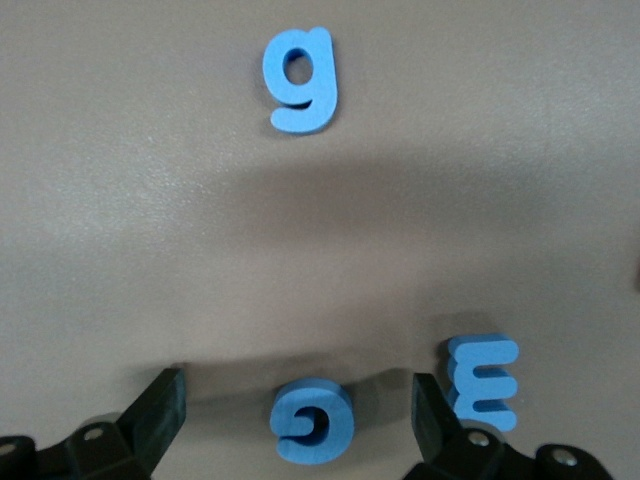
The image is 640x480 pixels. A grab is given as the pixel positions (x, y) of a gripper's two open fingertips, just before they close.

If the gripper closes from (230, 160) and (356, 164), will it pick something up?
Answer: No

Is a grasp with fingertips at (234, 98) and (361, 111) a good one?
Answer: Yes

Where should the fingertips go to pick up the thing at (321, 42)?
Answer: [[235, 89], [364, 82]]

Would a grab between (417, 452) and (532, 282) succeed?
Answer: Yes

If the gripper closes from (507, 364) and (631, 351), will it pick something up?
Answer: No

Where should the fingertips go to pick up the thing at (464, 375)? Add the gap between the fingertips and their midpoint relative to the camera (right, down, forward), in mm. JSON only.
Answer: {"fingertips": [[418, 385], [536, 374]], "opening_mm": 46, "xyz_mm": [60, 53, 149]}

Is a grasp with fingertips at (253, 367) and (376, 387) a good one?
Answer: No

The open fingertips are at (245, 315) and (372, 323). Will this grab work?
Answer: No

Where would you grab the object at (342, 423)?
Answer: [[244, 419], [381, 417]]

